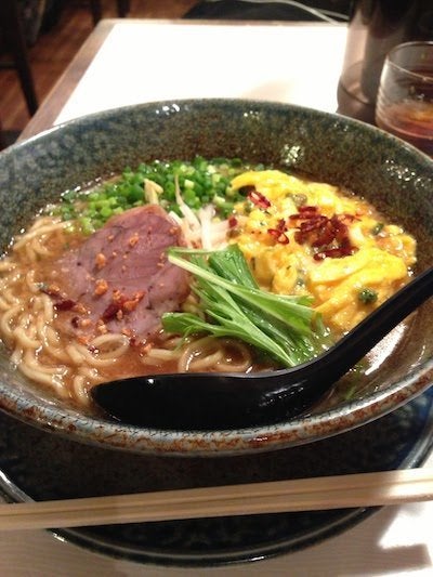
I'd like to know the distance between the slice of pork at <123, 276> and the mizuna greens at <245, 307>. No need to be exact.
7 cm.
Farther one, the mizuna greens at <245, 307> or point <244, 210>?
Point <244, 210>.
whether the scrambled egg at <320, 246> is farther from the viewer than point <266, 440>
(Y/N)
Y.
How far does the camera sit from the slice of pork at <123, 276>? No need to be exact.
43 cm.
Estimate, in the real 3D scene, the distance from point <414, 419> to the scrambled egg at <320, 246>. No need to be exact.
11 cm.
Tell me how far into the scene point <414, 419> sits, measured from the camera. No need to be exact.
36 cm.
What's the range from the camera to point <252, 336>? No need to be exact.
39 cm.
